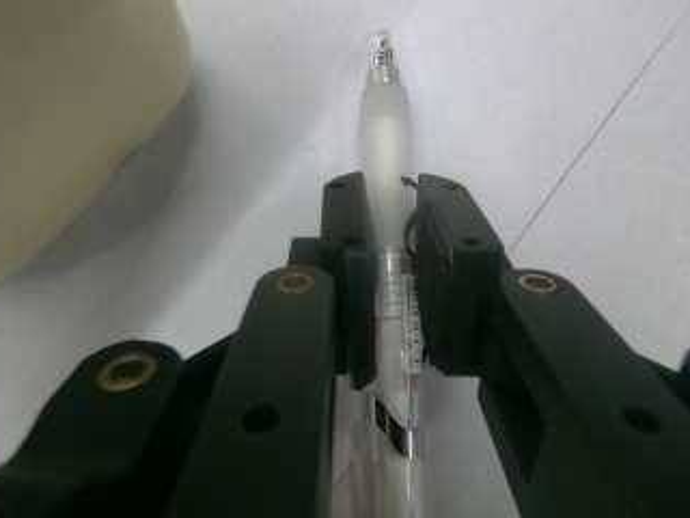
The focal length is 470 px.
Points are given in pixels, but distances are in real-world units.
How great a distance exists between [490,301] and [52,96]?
3.18 inches

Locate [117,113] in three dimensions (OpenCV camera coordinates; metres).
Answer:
(-0.045, -0.029, 0.093)

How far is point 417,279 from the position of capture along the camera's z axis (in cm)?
9.6

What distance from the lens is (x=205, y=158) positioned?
114 mm

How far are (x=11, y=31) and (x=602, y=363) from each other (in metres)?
0.091

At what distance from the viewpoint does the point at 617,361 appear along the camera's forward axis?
2.37 inches

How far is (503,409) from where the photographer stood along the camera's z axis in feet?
0.253

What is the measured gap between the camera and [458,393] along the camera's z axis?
104 mm

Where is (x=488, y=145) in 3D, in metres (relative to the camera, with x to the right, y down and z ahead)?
(0.036, -0.028, 0.115)

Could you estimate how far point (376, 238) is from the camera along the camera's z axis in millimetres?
99

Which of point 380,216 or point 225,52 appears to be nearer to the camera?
point 380,216

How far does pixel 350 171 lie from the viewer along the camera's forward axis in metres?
0.111

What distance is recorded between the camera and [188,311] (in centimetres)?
10.8

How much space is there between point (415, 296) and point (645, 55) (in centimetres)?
9.3

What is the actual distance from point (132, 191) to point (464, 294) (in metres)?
0.082

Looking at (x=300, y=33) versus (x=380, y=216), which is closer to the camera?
(x=380, y=216)
